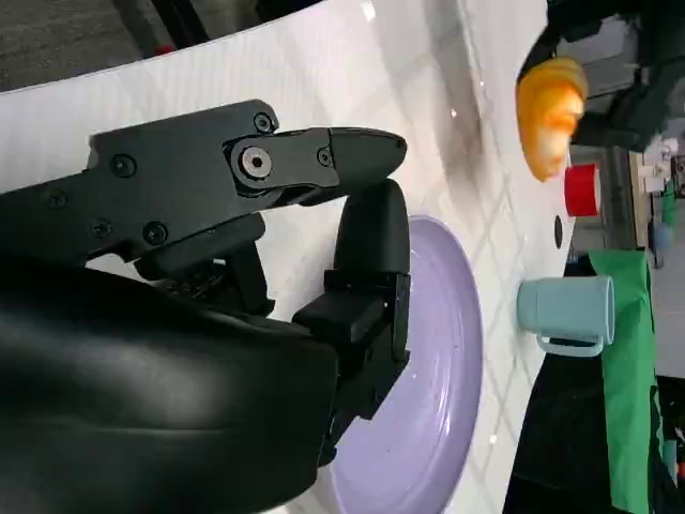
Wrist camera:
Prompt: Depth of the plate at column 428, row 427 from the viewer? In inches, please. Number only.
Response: 13.0

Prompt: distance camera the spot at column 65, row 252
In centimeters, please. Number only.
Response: 6.5

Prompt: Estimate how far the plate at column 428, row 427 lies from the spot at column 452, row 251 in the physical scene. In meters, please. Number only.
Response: 0.142

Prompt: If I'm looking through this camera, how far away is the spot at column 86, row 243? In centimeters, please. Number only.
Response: 6.7

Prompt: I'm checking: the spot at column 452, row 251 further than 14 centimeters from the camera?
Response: yes

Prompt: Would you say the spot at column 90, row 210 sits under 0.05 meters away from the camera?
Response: no

